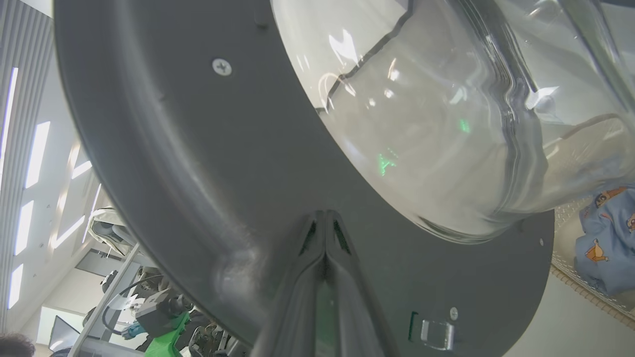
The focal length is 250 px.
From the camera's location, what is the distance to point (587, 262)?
0.346 m

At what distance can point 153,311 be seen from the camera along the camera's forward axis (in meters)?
0.235
